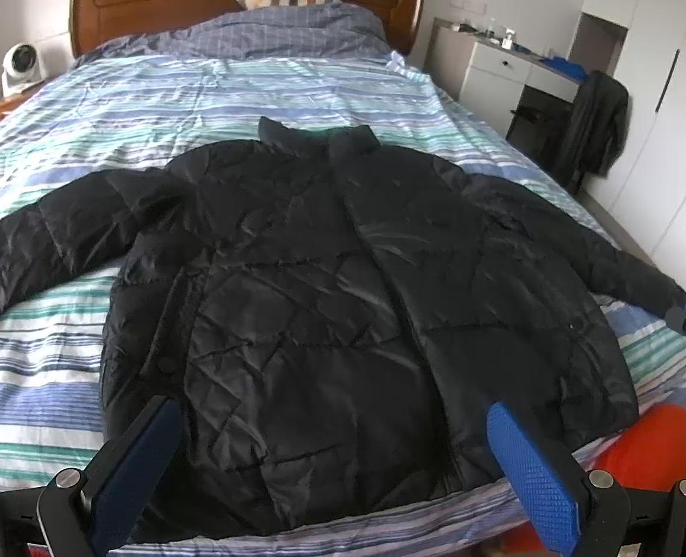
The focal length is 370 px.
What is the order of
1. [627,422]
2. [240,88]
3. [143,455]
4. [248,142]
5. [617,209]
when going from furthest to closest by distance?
[617,209], [240,88], [248,142], [627,422], [143,455]

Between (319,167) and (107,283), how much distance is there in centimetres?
35.1

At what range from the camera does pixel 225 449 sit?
0.660 ft

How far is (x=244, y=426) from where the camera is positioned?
8.37 inches

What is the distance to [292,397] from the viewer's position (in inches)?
9.09

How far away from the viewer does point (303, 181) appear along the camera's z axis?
0.507 metres

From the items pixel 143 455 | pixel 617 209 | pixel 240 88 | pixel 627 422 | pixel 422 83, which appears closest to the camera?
pixel 143 455

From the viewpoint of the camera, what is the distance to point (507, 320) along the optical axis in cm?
32.3

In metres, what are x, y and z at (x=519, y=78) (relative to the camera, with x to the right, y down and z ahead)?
(1.001, -1.141, 1.692)

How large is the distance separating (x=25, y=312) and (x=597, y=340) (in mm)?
608

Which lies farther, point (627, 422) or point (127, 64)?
point (127, 64)

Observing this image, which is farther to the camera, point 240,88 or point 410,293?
point 240,88

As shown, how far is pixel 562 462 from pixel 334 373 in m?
0.193

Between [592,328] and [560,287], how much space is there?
0.064m

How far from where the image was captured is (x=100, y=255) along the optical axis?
1.125ft

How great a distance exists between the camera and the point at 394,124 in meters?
0.841

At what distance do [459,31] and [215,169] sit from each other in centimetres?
197.7

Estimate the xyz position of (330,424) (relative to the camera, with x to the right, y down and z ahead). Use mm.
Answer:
(-7, 92, 220)

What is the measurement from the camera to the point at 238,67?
1090mm

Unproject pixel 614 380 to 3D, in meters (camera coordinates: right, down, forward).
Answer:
(0.273, 0.098, 0.284)

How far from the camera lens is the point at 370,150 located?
24.38 inches

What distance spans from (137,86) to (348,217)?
879 millimetres
